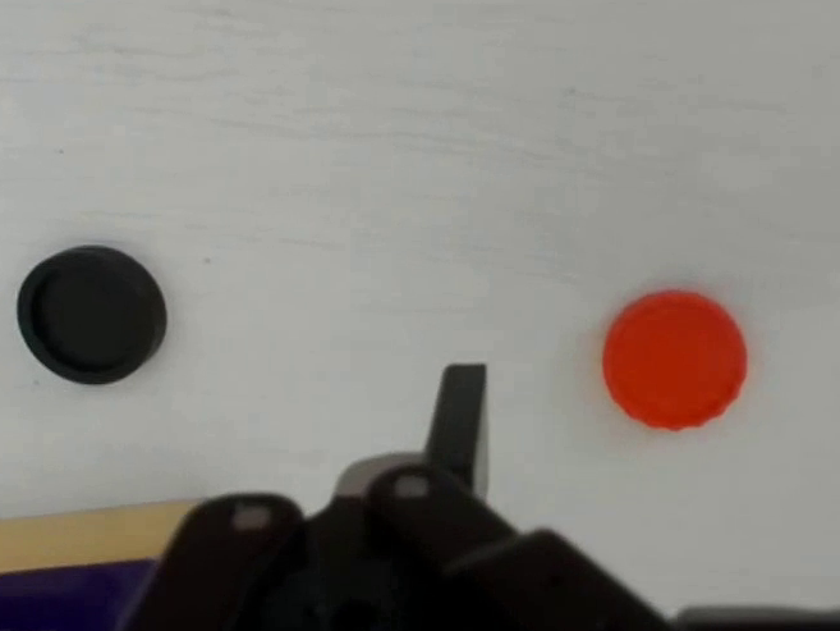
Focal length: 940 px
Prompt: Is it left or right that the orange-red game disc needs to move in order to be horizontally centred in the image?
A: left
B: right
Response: A

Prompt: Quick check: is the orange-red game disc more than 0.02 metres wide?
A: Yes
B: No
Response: A

